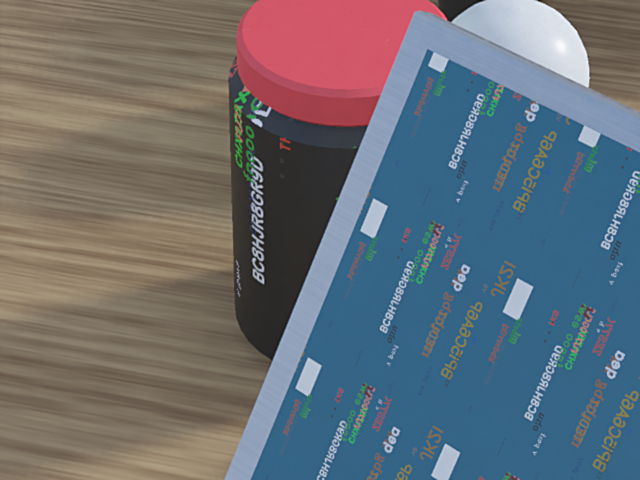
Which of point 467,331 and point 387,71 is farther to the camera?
point 387,71

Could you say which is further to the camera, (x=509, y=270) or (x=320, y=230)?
(x=320, y=230)

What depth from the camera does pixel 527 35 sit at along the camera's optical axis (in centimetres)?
72.2

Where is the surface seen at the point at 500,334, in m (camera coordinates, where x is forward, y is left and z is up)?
(0.500, -0.051, -0.027)

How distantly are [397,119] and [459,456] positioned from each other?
0.326 ft

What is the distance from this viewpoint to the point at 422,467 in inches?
20.23

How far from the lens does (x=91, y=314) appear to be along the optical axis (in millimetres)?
685

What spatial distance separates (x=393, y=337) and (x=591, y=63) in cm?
33.5

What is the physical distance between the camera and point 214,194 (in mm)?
742

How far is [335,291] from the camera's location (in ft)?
1.743

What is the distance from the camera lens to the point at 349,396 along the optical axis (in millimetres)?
528

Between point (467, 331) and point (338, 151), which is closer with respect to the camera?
point (467, 331)

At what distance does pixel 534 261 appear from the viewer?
495 millimetres

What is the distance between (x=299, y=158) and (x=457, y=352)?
0.365 feet

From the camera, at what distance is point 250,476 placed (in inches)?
21.59

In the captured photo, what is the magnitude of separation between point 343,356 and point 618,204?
0.324 feet

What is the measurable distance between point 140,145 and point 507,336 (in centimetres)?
30.6

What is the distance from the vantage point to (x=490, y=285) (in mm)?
502

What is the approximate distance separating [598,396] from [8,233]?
316 mm

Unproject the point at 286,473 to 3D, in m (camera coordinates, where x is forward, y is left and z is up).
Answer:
(0.540, 0.010, -0.071)

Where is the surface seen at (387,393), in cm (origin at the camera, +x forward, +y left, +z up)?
(52.1, -2.0, -4.5)
